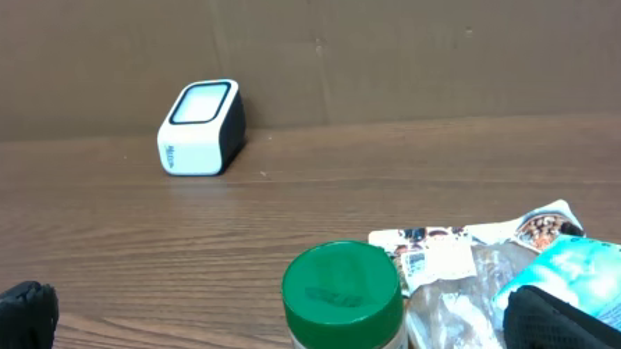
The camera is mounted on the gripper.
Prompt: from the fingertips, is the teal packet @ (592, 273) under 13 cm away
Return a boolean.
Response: false

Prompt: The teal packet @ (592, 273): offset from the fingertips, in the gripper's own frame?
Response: The gripper should go 16.0 cm right, 9.1 cm down and 11.6 cm forward.

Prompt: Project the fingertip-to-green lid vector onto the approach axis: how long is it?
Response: 10.8 cm in the pointing direction.

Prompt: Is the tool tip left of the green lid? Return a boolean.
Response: true

